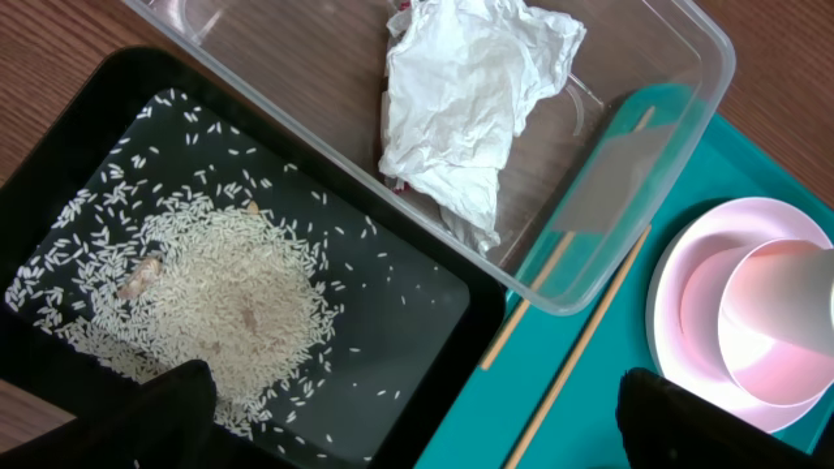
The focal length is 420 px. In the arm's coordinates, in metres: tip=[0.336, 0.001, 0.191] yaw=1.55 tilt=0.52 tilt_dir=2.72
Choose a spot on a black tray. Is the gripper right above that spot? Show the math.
Black tray: pixel (56, 373)
Going straight down, the gripper lands at: (355, 289)
Error right in the picture ≈ -0.170 m
Error up in the picture ≈ -0.045 m
Picture right, in the arm's axes = (cos(yaw), sin(yaw)) = (cos(1.55), sin(1.55)) = (0.021, 1.000)
Picture up, in the arm's axes = (-sin(yaw), cos(yaw)) = (-1.000, 0.021)
Move = error right · picture right + error up · picture up = -0.170 · (0.021, 1.000) + (-0.045) · (-1.000, 0.021) = (0.041, -0.171) m
New position = tip + move = (0.336, 0.001) + (0.041, -0.171) = (0.377, -0.170) m
Length of the move = √(0.041² + (-0.171)²) = 0.176 m
Lined up (within 0.02 m)? 0.176 ≥ 0.02, so no
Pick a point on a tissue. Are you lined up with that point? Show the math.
Tissue: pixel (482, 54)
Going straight down, the gripper lands at: (355, 289)
Error right in the picture ≈ 0.071 m
Error up in the picture ≈ 0.148 m
Picture right, in the arm's axes = (cos(yaw), sin(yaw)) = (cos(1.55), sin(1.55)) = (0.021, 1.000)
Picture up, in the arm's axes = (-sin(yaw), cos(yaw)) = (-1.000, 0.021)
Move = error right · picture right + error up · picture up = 0.071 · (0.021, 1.000) + 0.148 · (-1.000, 0.021) = (-0.147, 0.074) m
New position = tip + move = (0.336, 0.001) + (-0.147, 0.074) = (0.189, 0.075) m
Length of the move = √((-0.147)² + 0.074²) = 0.165 m
Lined up (within 0.02 m)? 0.165 ≥ 0.02, so no
